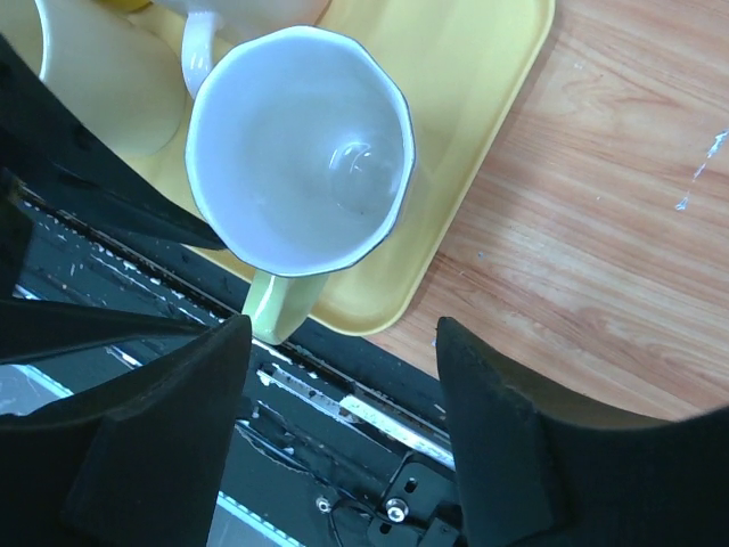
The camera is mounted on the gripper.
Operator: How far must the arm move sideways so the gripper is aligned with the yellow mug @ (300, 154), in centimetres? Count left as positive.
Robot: 2.2
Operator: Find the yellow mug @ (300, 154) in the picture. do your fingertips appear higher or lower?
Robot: lower
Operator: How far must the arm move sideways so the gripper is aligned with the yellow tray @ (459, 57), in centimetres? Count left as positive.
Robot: -5.9
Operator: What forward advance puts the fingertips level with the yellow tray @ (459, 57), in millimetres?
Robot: 156
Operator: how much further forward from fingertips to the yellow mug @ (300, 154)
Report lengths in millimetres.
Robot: 90
